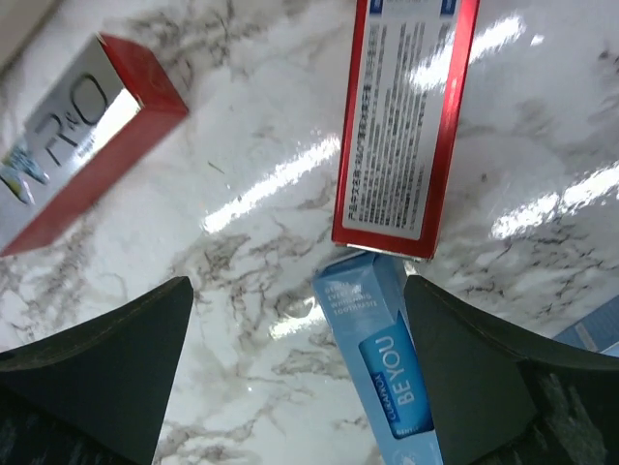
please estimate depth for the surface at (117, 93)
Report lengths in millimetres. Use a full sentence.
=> The distance from the camera to the surface at (117, 93) is 202 millimetres.
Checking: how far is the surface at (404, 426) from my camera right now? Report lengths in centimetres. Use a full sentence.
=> The range from the camera to the surface at (404, 426) is 21.2 centimetres.
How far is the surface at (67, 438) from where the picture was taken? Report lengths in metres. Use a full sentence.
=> The range from the camera to the surface at (67, 438) is 0.074 metres.
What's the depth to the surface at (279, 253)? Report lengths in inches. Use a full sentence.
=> Along the camera's viewing axis, the surface at (279, 253) is 9.6 inches out.
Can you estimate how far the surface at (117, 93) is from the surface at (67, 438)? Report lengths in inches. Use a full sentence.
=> The segment joining the surface at (67, 438) and the surface at (117, 93) has a length of 7.1 inches.
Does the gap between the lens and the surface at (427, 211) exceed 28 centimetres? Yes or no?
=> No
